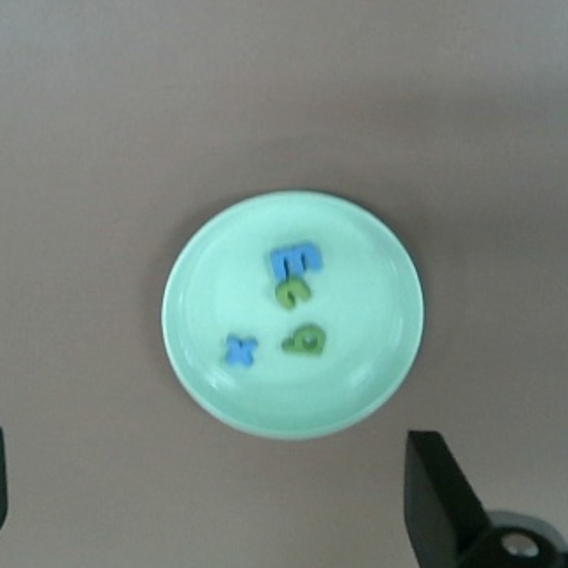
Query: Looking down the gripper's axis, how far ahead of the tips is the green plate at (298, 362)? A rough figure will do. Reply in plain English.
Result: Counting only the direction the gripper points, the green plate is ahead of the jaw tips by 38 cm.
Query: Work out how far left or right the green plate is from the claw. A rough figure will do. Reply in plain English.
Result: Measured sideways from the fingers, the position of the green plate is 5 cm to the right.
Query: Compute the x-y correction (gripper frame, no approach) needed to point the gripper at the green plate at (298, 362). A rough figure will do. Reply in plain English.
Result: The sideways and vertical offset from the gripper's axis to the green plate at (298, 362) is 5 cm to the right and 9 cm down.
